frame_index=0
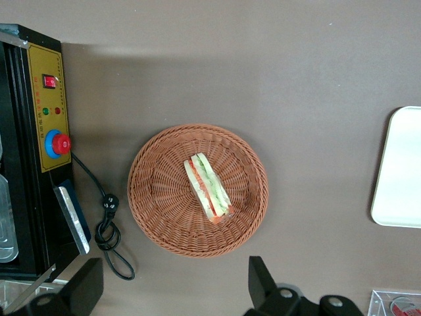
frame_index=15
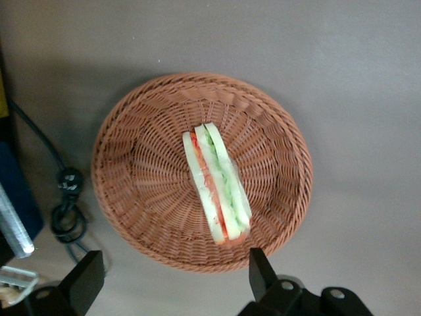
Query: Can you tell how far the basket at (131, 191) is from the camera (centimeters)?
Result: Along the camera's viewing axis, the basket at (131, 191) is 39.2 cm out.
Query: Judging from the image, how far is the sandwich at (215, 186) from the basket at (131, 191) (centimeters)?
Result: The actual distance between the sandwich at (215, 186) and the basket at (131, 191) is close to 16.4 cm.
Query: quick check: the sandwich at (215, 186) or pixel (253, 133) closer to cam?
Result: Of the sandwich at (215, 186) and pixel (253, 133), the shallower in depth is the sandwich at (215, 186).
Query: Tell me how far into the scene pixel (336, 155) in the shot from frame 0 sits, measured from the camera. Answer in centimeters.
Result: The camera is separated from pixel (336, 155) in the shot from frame 0 by 55.4 cm.
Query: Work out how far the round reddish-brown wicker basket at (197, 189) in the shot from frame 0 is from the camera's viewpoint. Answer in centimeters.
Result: Seen from the camera, the round reddish-brown wicker basket at (197, 189) in the shot from frame 0 lies at a depth of 48.7 cm.
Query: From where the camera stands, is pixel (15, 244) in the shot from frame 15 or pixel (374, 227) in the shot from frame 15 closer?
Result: From the camera's viewpoint, the closer of pixel (15, 244) in the shot from frame 15 and pixel (374, 227) in the shot from frame 15 is pixel (15, 244) in the shot from frame 15.
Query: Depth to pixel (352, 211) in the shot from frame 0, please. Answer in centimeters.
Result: The depth of pixel (352, 211) in the shot from frame 0 is 57.8 cm.
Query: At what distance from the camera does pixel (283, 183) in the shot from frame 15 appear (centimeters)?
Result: The image puts pixel (283, 183) in the shot from frame 15 at a depth of 36.0 cm.
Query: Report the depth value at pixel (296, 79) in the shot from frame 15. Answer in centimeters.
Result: Seen from the camera, pixel (296, 79) in the shot from frame 15 lies at a depth of 33.1 cm.
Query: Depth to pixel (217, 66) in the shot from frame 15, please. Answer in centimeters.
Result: The range from the camera to pixel (217, 66) in the shot from frame 15 is 33.3 cm.
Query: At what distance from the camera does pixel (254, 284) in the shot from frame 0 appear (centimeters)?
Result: Pixel (254, 284) in the shot from frame 0 has a depth from the camera of 12.8 cm.
